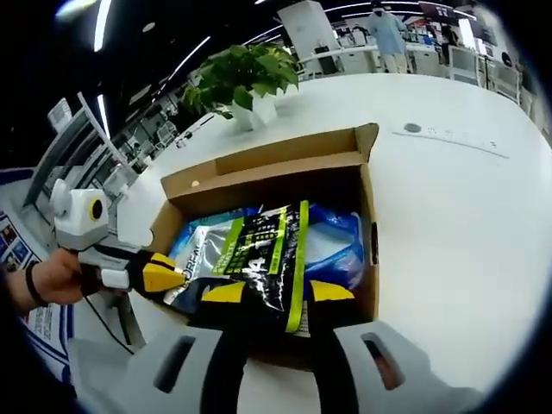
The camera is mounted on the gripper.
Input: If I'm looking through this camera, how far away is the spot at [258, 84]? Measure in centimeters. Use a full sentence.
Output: Along the camera's viewing axis, the spot at [258, 84] is 40.9 cm out.
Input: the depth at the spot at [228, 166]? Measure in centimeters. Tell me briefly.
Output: The depth of the spot at [228, 166] is 37.5 cm.
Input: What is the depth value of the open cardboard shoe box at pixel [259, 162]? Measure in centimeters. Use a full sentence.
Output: Measured from the camera, the open cardboard shoe box at pixel [259, 162] is 34.5 cm away.
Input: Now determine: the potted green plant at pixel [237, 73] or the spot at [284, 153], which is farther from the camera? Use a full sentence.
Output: In this photo, of the potted green plant at pixel [237, 73] and the spot at [284, 153], the more distant one is the potted green plant at pixel [237, 73].
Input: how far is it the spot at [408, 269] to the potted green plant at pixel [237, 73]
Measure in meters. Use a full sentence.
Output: The spot at [408, 269] and the potted green plant at pixel [237, 73] sit about 0.538 m from each other.
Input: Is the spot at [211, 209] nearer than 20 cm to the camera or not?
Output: no
